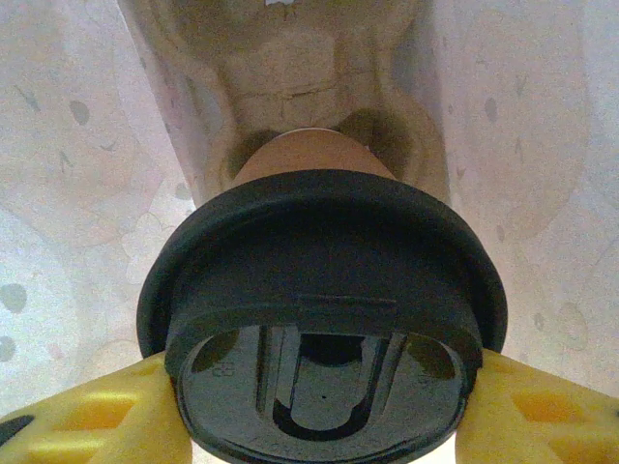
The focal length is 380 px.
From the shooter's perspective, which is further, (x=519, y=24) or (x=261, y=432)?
(x=519, y=24)

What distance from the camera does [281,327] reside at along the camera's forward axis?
0.074m

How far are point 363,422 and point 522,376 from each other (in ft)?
0.123

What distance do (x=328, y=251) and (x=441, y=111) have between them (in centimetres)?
14.3

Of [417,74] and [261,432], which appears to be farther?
[417,74]

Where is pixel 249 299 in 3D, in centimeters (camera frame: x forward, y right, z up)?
(7.0, -1.2, -1.2)

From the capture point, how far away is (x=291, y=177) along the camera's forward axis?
8.5 cm

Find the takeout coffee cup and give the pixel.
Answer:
(311, 154)

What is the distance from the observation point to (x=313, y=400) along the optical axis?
0.086m

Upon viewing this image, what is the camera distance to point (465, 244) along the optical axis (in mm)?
86

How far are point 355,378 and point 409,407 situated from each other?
16mm

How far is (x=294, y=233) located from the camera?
8.1 centimetres

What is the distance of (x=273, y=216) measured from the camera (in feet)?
0.270

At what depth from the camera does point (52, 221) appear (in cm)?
21.7

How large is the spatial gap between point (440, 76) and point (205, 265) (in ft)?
0.502

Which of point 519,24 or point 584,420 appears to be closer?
point 584,420

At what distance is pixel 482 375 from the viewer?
0.079m

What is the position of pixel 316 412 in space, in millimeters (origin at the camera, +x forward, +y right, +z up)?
(88, 1, -42)
